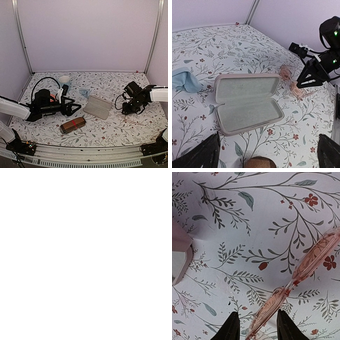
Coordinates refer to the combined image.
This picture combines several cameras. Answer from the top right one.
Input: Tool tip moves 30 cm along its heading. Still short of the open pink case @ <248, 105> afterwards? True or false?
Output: false
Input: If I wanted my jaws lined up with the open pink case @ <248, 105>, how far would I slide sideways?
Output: For the open pink case @ <248, 105>: 5.0 cm to the left.
